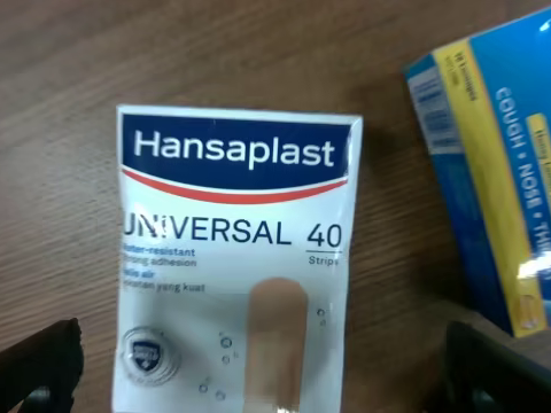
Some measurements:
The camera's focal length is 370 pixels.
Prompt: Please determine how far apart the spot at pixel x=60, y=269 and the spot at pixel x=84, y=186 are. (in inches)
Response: Estimated: 1.5 in.

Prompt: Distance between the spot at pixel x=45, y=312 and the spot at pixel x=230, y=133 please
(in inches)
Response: Roughly 4.8 in.

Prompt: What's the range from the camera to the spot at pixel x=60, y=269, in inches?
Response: 6.3 in, roughly.

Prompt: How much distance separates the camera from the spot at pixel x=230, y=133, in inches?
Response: Looks like 4.6 in.

